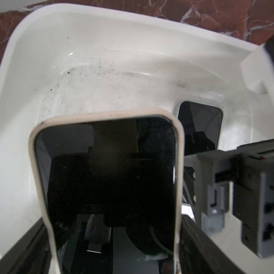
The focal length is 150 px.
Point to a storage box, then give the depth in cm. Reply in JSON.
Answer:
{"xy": [3, 143], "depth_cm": 16.1}

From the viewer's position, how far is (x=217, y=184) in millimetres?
126

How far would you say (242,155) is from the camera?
0.12 metres

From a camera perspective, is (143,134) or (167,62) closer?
(143,134)

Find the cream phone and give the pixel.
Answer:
(110, 165)

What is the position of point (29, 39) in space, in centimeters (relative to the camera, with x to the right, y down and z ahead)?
(-12.3, -10.4, 15.8)

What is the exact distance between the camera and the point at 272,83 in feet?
0.41

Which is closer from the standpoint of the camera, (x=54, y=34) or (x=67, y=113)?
(x=54, y=34)

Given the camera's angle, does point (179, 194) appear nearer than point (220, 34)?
Yes

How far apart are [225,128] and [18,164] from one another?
319 millimetres

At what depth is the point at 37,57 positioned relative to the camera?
185mm

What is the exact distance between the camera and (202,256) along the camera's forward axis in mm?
69

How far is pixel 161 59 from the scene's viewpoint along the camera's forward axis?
0.21 metres

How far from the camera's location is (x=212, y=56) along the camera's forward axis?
0.19 m

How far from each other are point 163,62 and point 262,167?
0.519 feet

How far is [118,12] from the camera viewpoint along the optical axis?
15.9cm

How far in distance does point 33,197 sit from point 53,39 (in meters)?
0.21

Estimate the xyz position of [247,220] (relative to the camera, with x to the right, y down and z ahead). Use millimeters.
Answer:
(77, 56, 122)
